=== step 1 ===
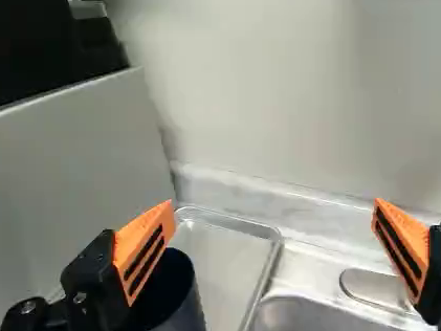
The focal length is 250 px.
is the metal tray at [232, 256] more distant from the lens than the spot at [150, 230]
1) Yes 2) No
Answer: 1
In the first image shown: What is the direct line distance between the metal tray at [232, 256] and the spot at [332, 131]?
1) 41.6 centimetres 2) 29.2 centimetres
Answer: 2
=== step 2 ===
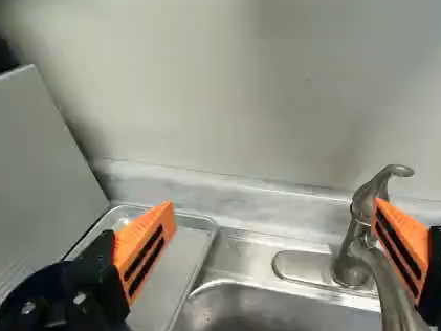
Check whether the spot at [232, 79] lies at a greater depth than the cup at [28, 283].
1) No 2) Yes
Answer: 2
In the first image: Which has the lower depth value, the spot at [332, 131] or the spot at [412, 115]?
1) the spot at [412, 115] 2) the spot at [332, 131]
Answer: 1
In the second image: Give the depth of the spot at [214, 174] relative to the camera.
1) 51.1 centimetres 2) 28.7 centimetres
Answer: 1
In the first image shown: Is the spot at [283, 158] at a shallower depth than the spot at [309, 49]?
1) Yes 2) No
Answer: 2
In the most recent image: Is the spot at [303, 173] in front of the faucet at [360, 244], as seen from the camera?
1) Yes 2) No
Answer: 2
